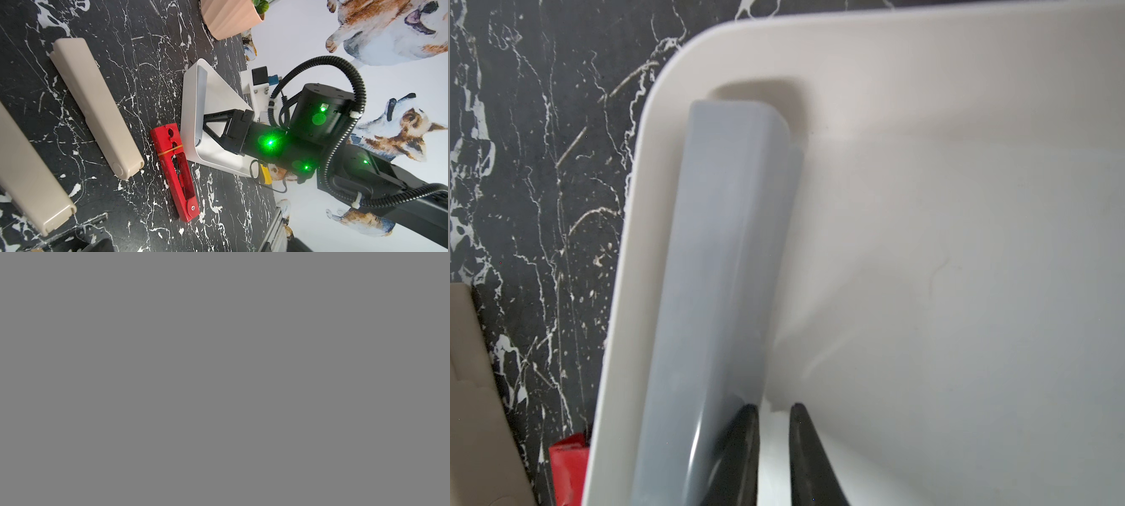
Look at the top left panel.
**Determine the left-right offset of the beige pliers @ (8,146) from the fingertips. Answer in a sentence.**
I'd say 137 millimeters left.

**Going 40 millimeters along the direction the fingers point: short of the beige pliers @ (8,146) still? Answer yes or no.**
Yes.

